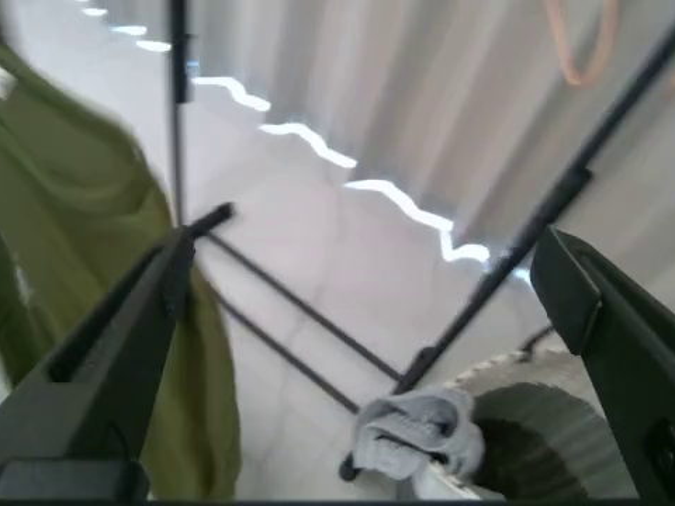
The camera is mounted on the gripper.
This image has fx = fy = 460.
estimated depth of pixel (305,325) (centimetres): 119.8
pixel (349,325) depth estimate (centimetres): 123.9
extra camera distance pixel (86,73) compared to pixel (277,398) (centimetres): 63.9
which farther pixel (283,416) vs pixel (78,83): pixel (78,83)
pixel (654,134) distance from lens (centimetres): 106.1
